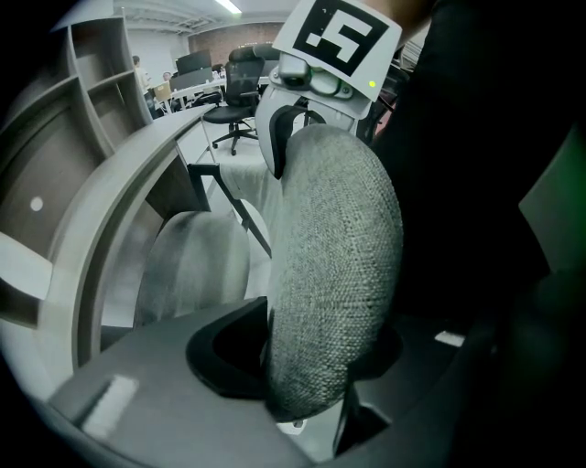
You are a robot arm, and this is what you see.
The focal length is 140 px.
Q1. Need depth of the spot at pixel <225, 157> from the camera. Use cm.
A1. 143.9

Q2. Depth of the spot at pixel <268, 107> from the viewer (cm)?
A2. 12.0

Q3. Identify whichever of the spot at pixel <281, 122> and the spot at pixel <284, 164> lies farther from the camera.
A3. spot at pixel <284, 164>

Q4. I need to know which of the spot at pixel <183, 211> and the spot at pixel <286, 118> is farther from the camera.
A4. spot at pixel <183, 211>

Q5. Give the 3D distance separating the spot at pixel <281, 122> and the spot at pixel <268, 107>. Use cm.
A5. 2.6

